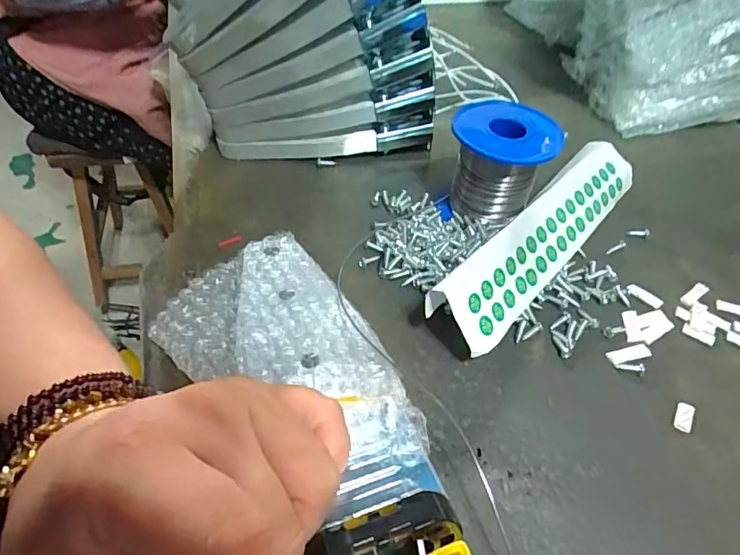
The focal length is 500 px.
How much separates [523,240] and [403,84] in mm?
145

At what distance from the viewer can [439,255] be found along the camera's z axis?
0.969 ft

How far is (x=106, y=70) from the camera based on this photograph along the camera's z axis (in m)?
0.740

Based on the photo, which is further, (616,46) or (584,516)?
(616,46)

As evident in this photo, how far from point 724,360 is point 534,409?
0.115m

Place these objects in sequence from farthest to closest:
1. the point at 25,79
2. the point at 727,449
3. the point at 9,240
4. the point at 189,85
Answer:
the point at 25,79 > the point at 189,85 > the point at 9,240 > the point at 727,449

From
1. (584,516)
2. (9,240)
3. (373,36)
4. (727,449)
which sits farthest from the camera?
(373,36)

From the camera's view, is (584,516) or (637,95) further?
(637,95)

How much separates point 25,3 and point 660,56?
2.575 feet

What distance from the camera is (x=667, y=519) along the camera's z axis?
20.7cm

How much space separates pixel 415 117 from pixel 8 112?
79.56 inches

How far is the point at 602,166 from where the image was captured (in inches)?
13.67

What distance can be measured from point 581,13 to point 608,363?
1.320 ft

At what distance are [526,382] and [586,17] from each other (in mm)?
413

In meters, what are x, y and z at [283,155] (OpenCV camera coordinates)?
(-0.064, -0.090, 0.364)

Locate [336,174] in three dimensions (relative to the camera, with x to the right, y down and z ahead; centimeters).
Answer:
(-2.5, -7.5, 36.2)

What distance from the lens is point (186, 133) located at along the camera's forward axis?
38.3 centimetres

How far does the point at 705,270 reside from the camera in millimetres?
314

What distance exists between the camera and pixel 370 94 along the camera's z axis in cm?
34.5

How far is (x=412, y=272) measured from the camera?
291 millimetres

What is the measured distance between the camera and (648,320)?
27.8cm

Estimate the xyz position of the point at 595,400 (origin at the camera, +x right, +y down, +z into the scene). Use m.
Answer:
(0.111, 0.061, 0.245)

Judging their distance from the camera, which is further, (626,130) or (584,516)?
(626,130)
